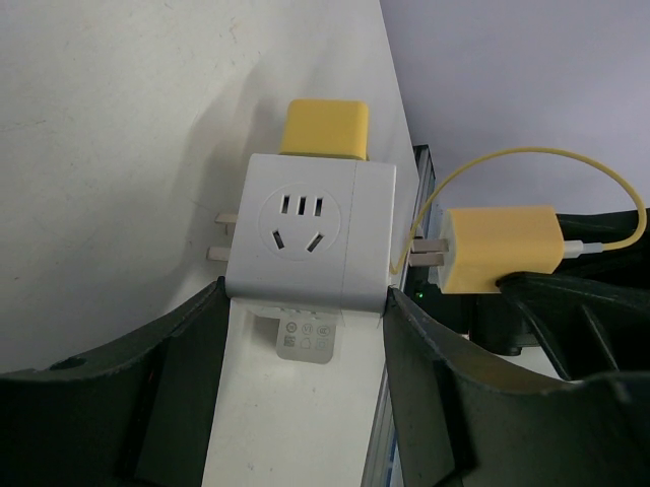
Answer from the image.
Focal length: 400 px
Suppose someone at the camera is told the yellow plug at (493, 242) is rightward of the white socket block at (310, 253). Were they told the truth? yes
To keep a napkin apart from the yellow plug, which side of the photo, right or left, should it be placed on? left
